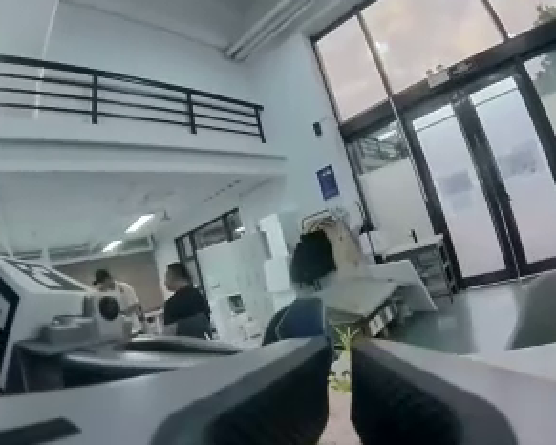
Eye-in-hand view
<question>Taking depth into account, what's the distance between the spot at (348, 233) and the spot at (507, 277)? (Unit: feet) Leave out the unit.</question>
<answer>6.8</answer>
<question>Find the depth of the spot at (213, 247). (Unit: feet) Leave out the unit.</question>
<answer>21.7</answer>
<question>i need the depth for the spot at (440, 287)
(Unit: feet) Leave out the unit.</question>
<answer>10.3</answer>
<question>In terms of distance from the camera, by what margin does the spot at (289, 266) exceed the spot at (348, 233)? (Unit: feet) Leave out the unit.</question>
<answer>1.9</answer>
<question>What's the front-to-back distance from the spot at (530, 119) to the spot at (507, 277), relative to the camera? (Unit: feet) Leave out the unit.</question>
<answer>1.3</answer>
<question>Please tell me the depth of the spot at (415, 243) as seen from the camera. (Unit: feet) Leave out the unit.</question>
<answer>10.7</answer>
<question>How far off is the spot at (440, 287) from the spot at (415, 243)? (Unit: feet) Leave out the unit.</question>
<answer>2.1</answer>
